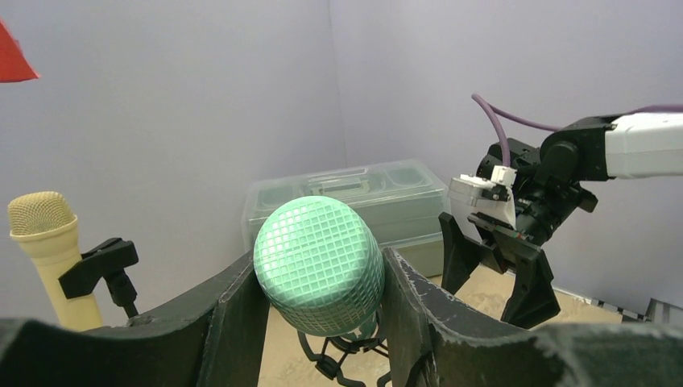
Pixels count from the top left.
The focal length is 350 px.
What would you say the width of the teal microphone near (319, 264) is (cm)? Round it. My estimate is 4 cm.
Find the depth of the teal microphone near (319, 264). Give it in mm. The camera is 104 mm from the teal microphone near (319, 264).
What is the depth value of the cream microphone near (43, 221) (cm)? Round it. 31 cm or so.
